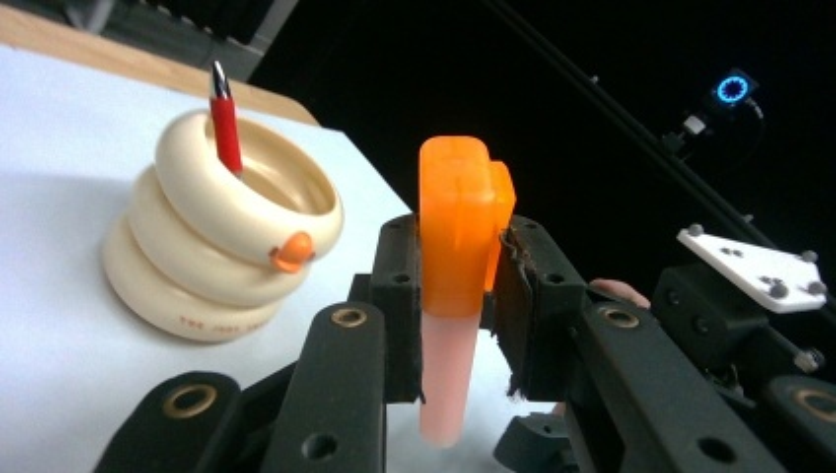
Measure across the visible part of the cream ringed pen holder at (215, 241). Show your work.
True size: about 12.7 cm
Edges: (170, 331), (278, 134)
Size in pixels = sqrt((278 - 170)^2 + (331 - 134)^2) = 225 px
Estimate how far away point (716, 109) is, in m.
1.000
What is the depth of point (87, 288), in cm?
21.7
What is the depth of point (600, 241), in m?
1.118
